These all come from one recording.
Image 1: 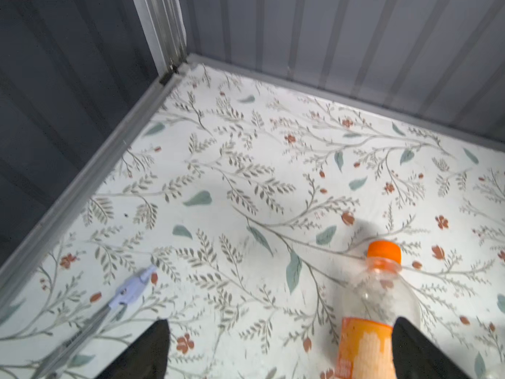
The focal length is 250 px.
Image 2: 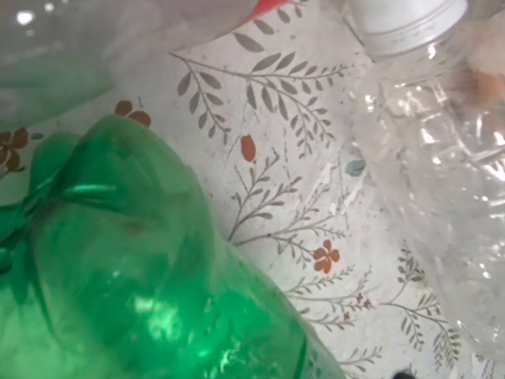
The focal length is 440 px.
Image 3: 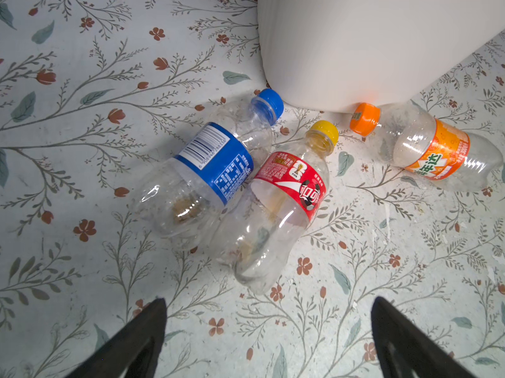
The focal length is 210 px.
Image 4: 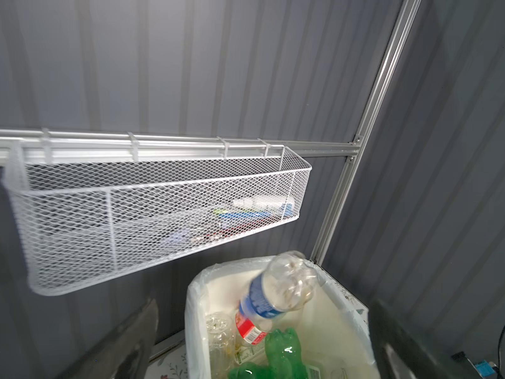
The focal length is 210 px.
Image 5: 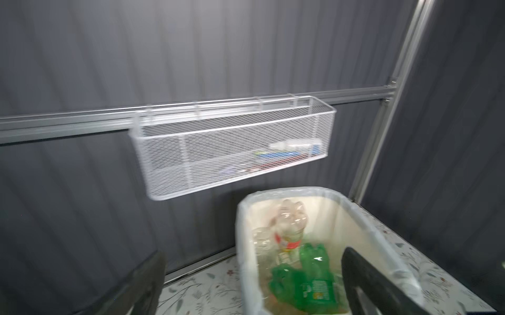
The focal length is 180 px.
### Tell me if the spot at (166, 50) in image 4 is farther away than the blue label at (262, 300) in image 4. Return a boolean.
False

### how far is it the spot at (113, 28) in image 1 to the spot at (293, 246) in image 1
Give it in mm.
Around 356 millimetres, point to point.

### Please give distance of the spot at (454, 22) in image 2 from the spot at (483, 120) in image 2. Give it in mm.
I'd say 29 millimetres.

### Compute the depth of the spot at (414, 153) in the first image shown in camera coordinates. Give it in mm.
It's roughly 322 millimetres from the lens.

